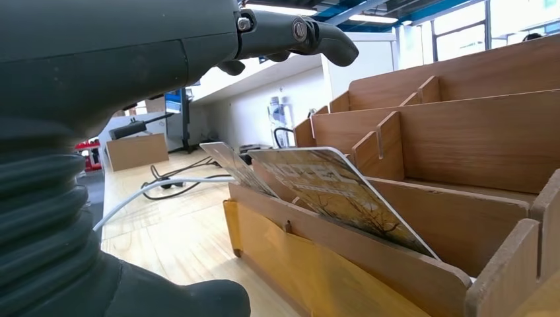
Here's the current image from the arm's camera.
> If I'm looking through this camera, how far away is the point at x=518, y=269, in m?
Around 0.072 m.
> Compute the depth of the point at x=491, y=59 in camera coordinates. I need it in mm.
Approximately 172 mm.
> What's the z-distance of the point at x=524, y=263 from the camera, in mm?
That's 73 mm.
